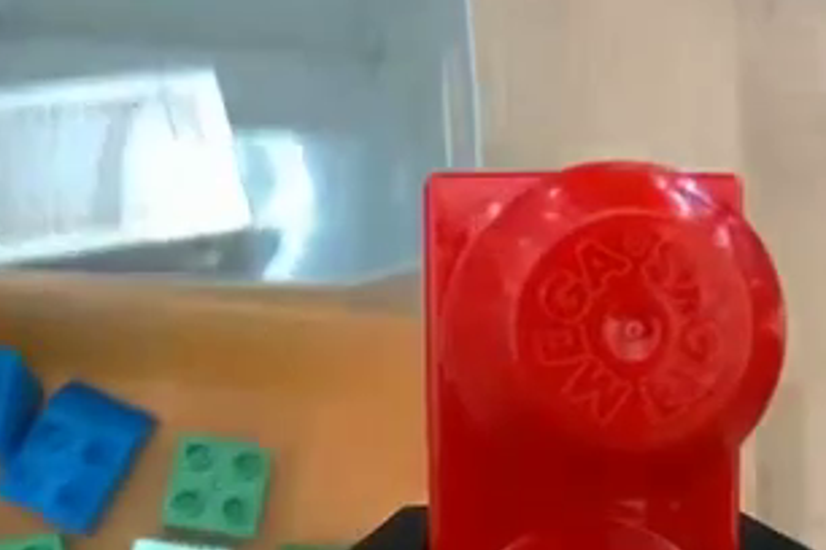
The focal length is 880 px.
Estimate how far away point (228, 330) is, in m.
0.30
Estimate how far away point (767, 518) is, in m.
0.36
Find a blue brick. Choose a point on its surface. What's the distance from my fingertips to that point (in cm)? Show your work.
Where the fingertips would meet: at (563, 534), depth ≈ 11.0 cm
Blue brick: at (63, 475), depth ≈ 28.5 cm
Forward = object depth - fingertip depth = 28.5 - 11.0 = 17.5 cm
Right of the fingertips ≈ -14.7 cm
Down from the fingertips ≈ 1.2 cm
Straight-line distance = √(forward² + right² + down²) = √(17.5² + (-14.7)² + 1.2²) = 22.9 cm
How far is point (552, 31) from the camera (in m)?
0.41
